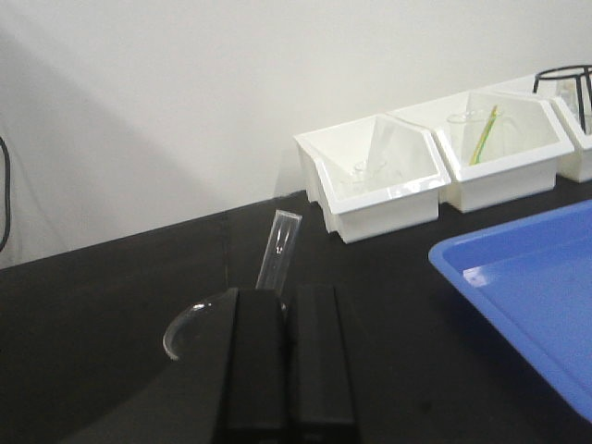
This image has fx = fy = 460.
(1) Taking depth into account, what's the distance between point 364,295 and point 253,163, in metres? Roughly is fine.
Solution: Approximately 0.40 m.
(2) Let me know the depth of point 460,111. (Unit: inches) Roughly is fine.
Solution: Approximately 30 in.
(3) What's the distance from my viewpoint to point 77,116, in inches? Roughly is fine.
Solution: Approximately 29 in.
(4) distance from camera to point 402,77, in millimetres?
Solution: Approximately 798 mm.
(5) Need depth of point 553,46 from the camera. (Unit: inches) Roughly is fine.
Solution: Approximately 32 in.
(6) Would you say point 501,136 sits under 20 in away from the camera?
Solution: No.
